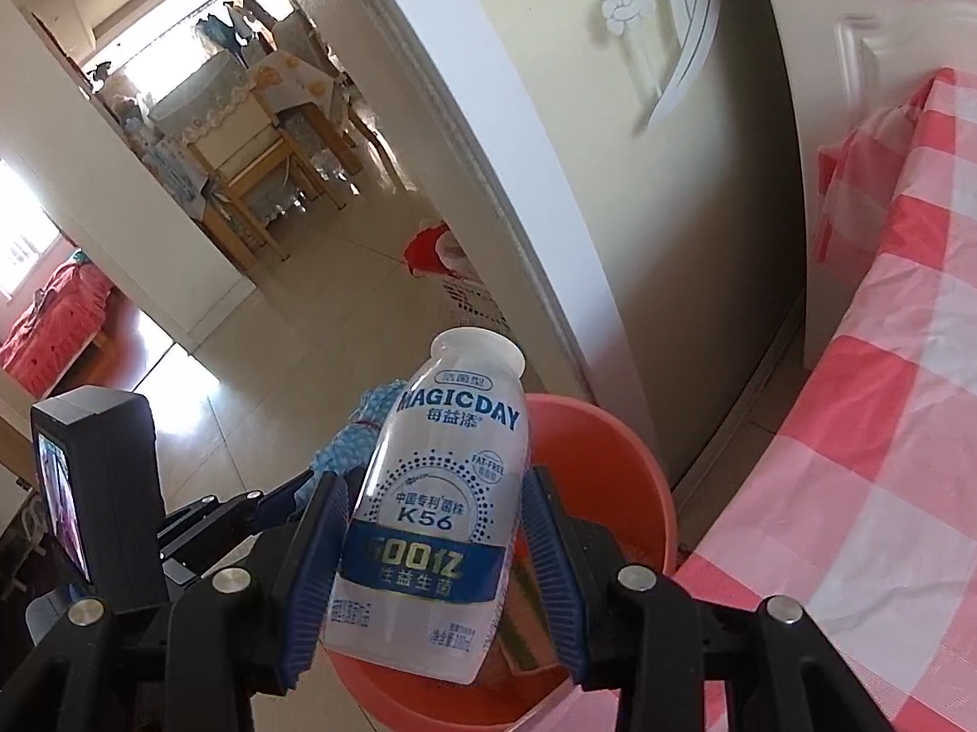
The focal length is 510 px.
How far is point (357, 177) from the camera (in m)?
2.419
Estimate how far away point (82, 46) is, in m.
3.280
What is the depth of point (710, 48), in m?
0.388
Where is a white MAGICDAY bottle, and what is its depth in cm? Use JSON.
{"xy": [425, 559], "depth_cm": 10.2}
